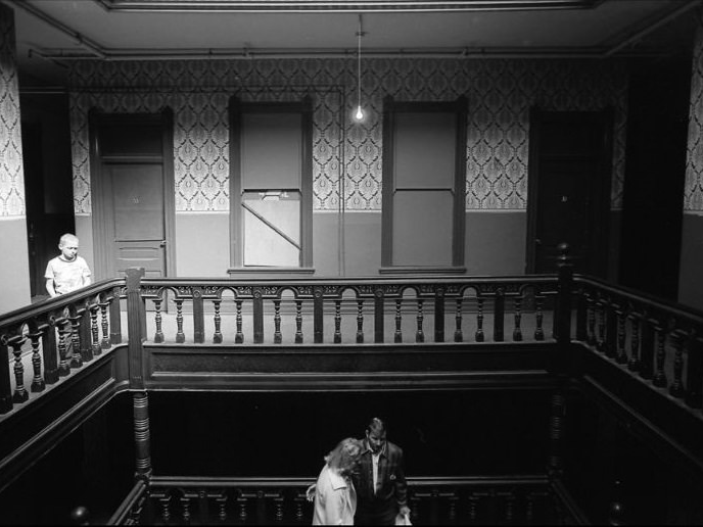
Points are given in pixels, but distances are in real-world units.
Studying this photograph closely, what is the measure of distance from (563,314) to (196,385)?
3583 mm

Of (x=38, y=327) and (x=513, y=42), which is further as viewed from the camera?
(x=513, y=42)

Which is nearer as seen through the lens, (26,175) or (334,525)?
(334,525)

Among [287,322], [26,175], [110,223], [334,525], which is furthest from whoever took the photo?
[26,175]

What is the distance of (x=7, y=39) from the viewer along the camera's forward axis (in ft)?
18.4

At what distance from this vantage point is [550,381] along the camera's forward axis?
18.8ft

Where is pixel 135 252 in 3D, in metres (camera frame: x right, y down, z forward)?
(-3.02, -0.15, 8.20)

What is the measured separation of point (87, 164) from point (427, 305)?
5029 mm

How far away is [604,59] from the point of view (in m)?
7.83

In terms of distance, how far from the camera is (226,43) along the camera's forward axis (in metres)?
7.23

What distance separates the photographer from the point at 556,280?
568cm

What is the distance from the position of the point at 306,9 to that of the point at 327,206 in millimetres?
2828

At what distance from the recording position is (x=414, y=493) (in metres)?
5.73

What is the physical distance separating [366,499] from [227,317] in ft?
10.2

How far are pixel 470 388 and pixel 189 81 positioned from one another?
5507 millimetres

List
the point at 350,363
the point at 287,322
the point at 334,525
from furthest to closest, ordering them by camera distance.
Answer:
the point at 287,322 → the point at 350,363 → the point at 334,525

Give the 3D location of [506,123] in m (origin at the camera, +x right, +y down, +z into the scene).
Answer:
(2.10, -1.91, 7.98)

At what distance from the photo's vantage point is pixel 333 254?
8.11 m

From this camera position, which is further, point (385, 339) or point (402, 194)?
point (402, 194)

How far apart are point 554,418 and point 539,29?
14.0ft

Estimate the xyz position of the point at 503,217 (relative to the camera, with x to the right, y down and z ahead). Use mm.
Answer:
(2074, -635, 8045)

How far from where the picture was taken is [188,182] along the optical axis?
26.5 ft

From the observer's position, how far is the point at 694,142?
5.83 metres
